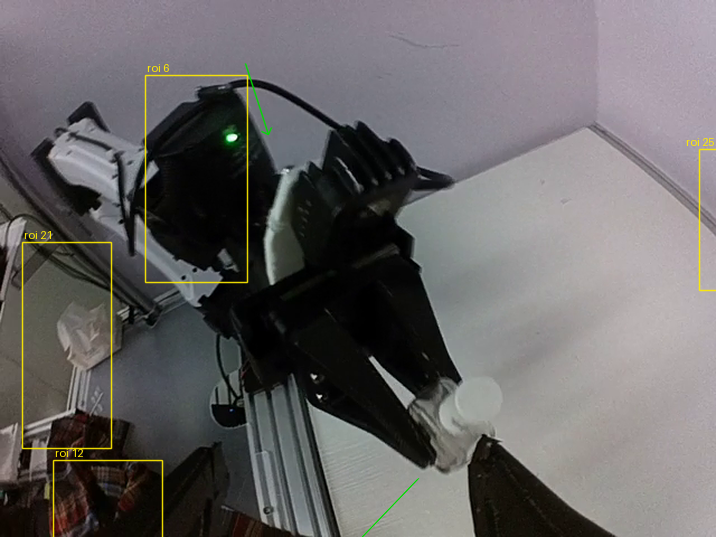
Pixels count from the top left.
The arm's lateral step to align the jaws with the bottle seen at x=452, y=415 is 1.3 inches right.
